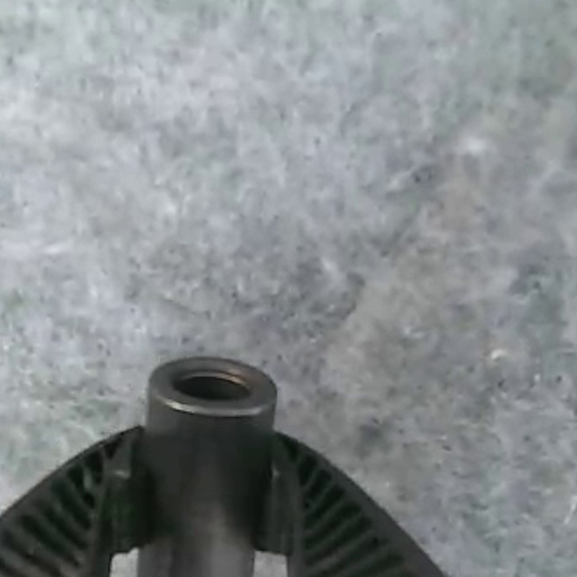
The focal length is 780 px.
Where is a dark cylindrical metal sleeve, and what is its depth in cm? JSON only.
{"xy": [210, 405], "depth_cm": 10.9}
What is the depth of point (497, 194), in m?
0.130
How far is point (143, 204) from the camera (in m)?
0.128
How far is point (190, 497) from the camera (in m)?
0.113
